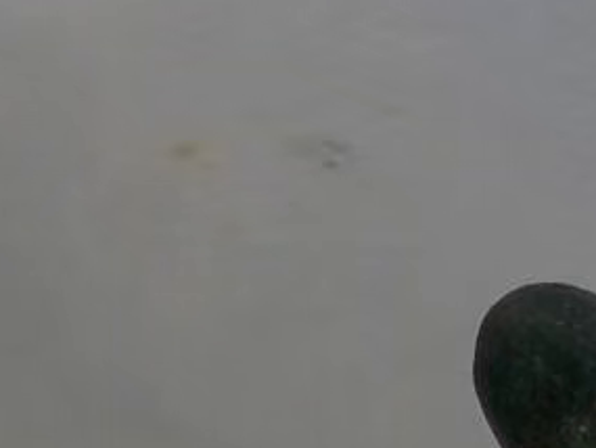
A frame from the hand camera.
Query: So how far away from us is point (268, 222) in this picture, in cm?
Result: 38.8 centimeters
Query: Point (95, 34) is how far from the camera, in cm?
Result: 39.0 centimeters
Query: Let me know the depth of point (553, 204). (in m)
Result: 0.327 meters
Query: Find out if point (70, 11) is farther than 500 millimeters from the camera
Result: no
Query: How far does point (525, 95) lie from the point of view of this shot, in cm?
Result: 31.5 centimeters
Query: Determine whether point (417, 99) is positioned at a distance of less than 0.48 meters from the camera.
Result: yes
